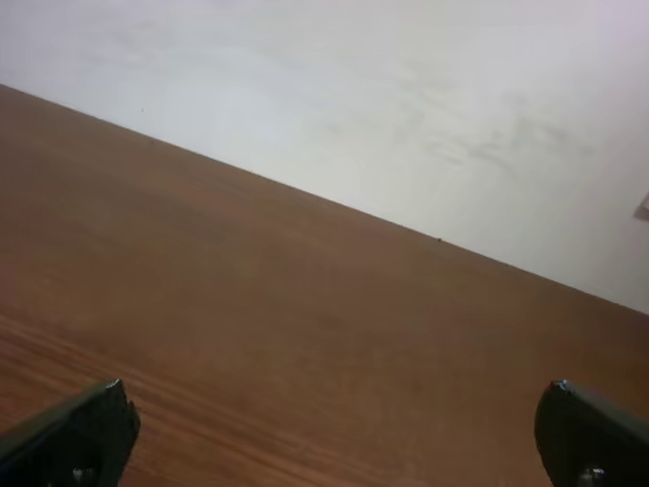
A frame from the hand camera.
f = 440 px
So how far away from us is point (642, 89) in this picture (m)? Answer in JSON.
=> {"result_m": 0.506}
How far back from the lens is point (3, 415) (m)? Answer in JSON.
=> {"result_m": 0.244}
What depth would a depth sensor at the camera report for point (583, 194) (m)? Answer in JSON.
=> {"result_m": 0.572}
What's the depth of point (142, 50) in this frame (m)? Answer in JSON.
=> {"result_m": 0.590}
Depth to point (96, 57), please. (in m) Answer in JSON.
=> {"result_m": 0.605}
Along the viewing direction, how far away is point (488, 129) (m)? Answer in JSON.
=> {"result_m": 0.557}
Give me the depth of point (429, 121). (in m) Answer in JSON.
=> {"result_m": 0.566}
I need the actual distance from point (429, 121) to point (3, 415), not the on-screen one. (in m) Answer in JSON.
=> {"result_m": 0.516}
